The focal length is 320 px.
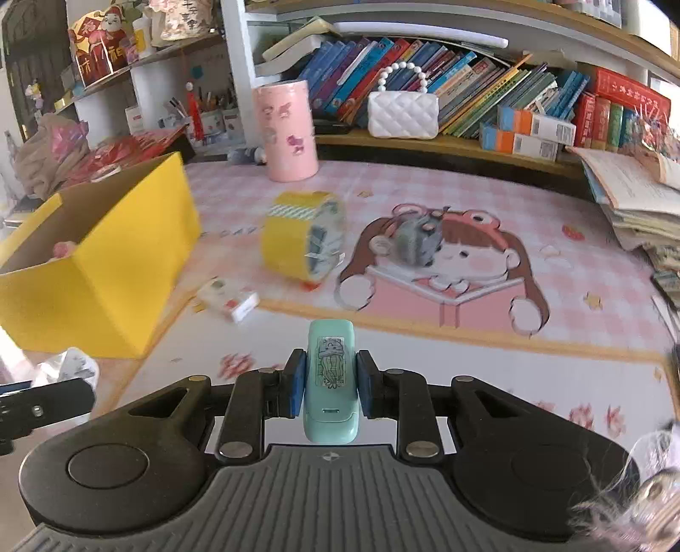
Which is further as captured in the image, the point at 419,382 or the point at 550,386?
the point at 550,386

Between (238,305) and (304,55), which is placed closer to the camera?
(238,305)

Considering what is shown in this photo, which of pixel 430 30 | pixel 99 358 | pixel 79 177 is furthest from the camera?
pixel 79 177

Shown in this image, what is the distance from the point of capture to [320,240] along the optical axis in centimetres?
30.9

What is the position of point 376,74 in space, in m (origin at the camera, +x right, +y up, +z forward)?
(0.085, 0.374, 0.480)

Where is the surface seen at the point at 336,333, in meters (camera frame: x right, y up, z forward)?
(0.003, -0.021, 0.131)

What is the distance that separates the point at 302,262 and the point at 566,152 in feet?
1.691

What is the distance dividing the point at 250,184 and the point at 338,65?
296mm

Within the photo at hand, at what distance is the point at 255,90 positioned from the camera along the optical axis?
16.40 inches

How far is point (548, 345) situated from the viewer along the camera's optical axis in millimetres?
220

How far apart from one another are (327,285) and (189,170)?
1.658 feet

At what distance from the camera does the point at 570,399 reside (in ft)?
0.588

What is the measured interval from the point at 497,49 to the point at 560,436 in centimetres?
62.7

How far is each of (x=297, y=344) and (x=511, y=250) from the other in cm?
25.9

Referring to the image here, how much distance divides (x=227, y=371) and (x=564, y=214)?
1.600 ft

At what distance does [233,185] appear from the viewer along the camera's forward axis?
1.696ft

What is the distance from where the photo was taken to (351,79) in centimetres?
52.2

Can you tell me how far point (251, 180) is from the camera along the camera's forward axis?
52.6 cm

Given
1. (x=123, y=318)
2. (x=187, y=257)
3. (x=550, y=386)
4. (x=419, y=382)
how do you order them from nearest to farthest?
1. (x=419, y=382)
2. (x=550, y=386)
3. (x=123, y=318)
4. (x=187, y=257)

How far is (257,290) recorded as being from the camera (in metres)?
0.306

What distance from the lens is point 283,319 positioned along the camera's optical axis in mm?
274

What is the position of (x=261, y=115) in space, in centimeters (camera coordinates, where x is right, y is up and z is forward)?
(-10.5, 25.7, 43.5)

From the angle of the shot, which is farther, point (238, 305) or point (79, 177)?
point (79, 177)
